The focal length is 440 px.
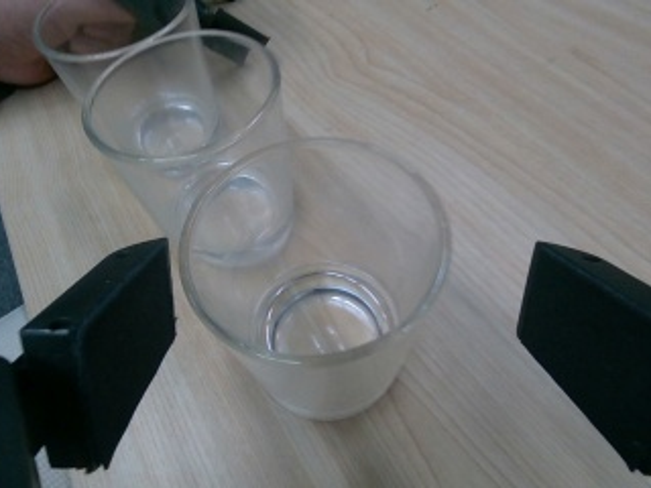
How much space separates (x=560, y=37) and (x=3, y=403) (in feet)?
1.146

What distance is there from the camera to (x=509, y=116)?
260 mm

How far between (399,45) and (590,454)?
0.847 feet

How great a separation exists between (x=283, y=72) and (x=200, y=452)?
9.30 inches

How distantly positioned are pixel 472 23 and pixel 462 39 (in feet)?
0.070

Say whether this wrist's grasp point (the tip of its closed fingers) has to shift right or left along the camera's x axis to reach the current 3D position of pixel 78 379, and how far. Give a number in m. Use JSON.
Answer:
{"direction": "left", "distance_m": 0.039}

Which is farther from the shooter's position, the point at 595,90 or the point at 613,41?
the point at 613,41

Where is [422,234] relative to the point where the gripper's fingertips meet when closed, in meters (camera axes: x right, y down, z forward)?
(0.026, -0.009, 0.022)

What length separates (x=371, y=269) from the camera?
18.2cm

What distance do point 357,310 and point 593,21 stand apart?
0.267 meters

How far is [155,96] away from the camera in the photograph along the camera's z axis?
0.195 metres

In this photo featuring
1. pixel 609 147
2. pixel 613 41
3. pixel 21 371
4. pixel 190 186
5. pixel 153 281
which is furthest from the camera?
pixel 613 41

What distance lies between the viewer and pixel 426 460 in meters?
0.164

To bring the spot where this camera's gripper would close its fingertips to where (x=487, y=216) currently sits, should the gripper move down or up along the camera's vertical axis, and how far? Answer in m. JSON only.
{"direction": "up", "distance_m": 0.020}

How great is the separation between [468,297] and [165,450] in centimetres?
14.1

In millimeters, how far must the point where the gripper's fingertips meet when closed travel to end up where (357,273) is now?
77

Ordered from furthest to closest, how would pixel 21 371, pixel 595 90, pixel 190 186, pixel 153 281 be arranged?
pixel 595 90 → pixel 190 186 → pixel 153 281 → pixel 21 371

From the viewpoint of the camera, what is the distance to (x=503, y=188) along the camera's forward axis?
9.11 inches

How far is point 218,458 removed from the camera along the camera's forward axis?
0.167m

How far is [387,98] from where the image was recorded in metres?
0.275

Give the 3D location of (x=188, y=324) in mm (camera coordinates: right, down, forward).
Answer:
(-63, 37, 199)

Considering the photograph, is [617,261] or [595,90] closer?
[617,261]

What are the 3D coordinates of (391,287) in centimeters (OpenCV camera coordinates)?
(2.6, 1.8, 17.9)

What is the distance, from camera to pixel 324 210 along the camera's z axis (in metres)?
0.164

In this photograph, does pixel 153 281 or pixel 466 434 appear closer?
pixel 153 281

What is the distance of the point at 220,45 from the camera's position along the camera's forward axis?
182mm

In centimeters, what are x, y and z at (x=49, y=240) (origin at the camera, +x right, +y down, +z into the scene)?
(-15.0, -0.2, 23.2)
